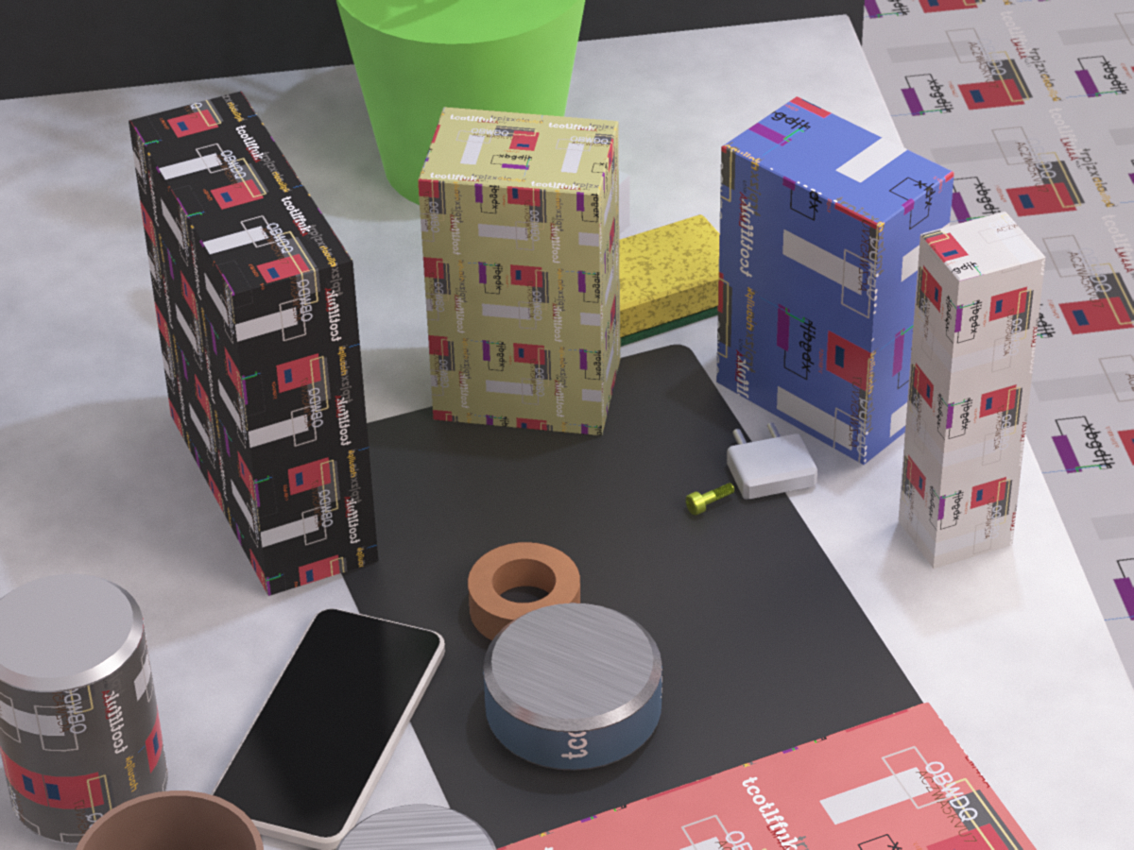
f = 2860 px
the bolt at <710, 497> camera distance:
1.5 m
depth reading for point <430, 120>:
1.6 m
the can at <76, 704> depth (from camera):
1.3 m
